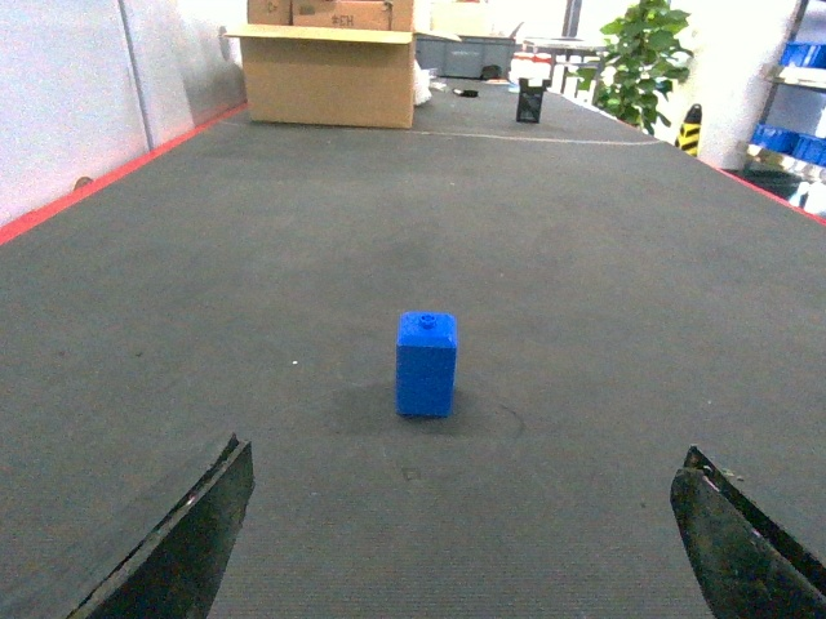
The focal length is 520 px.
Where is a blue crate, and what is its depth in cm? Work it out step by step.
Position in the image: (429, 335)
Endpoints: (427, 312), (427, 415)
Size in the image = 415 - 312 = 103 px
True size ≈ 8.3 cm
Depth = focal length · true size / size in the image = 520 · 8.3 / 103 = 41.9 cm
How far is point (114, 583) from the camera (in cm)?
6.4
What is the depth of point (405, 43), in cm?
125.7
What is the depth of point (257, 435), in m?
0.390
